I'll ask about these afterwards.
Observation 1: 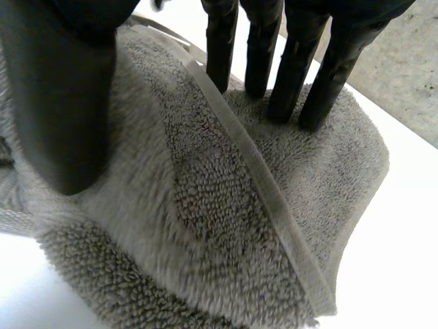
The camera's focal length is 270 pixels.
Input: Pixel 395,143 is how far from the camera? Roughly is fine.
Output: Estimated at 453 mm.
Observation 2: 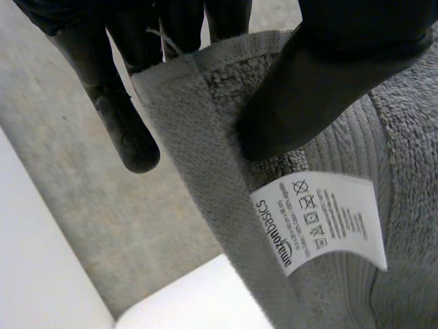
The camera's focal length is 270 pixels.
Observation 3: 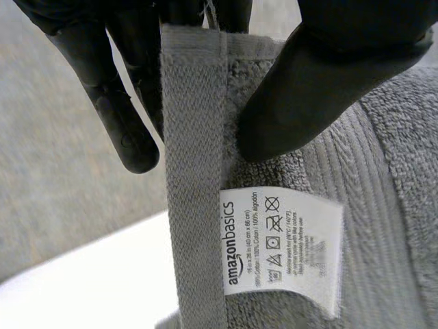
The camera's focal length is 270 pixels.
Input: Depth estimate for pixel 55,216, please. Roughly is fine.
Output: Depth: 544 mm.
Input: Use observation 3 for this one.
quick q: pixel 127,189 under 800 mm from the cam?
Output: yes
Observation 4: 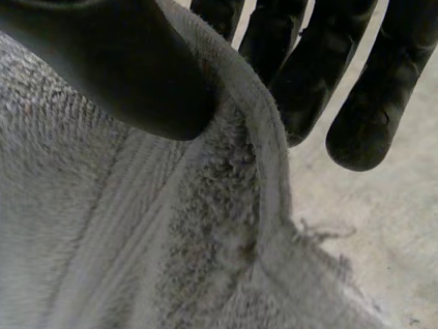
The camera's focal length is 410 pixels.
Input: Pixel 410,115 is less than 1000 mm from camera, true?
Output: yes
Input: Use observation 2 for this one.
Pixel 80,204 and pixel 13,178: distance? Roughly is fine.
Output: It's about 139 mm.
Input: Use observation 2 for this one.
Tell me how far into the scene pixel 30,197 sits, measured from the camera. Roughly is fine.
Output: It's 567 mm away.
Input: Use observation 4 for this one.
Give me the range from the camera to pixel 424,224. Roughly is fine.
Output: It's 578 mm away.
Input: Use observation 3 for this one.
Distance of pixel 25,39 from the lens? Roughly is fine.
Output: Estimated at 494 mm.
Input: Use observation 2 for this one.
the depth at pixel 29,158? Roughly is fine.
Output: It's 595 mm away.
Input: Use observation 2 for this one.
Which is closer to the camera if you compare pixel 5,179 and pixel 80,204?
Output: Should be pixel 5,179.
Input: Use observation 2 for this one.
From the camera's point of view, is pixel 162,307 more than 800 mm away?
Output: no
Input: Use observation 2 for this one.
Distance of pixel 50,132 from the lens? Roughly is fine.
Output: It's about 601 mm away.
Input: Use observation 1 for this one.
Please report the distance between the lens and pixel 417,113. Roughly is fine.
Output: Roughly 521 mm.
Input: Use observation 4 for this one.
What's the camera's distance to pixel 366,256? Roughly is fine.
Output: Its depth is about 625 mm.
